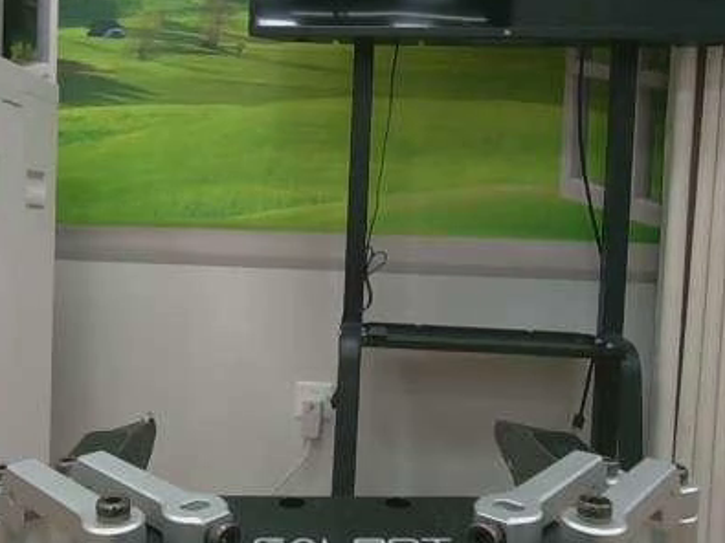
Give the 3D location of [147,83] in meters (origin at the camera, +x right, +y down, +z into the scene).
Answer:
(-0.502, -0.440, 1.639)

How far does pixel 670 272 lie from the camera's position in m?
1.466

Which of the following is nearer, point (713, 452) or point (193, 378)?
point (713, 452)

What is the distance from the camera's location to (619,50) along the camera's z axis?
1.460 meters

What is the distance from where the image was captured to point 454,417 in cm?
164.3

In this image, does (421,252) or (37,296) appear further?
(421,252)

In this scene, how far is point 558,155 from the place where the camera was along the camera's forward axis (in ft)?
5.239

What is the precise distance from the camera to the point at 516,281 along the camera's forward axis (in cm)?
161.9

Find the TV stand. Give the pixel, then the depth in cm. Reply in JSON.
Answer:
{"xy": [485, 345], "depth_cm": 132.9}

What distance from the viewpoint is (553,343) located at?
1367 mm

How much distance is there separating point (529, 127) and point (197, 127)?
743 mm

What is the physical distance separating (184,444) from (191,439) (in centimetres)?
2.3

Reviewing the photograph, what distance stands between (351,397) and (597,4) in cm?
85.0

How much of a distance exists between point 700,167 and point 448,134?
49.7 cm

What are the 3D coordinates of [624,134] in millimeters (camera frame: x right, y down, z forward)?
(513, -269, 1466)

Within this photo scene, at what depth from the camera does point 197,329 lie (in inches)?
65.71

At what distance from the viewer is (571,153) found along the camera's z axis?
5.233 feet
